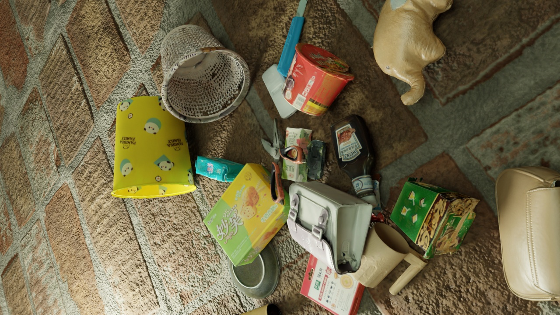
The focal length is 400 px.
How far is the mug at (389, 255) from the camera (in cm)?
79.8
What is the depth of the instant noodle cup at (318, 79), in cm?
86.2
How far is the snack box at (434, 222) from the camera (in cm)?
72.8
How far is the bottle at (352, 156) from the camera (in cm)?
82.8
